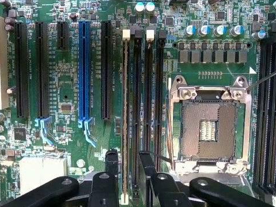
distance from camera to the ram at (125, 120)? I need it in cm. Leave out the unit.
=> 21.4
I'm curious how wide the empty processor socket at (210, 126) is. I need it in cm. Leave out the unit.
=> 5.0
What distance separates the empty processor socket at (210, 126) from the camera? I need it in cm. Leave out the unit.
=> 21.1
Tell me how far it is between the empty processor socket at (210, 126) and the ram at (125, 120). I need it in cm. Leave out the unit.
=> 7.9
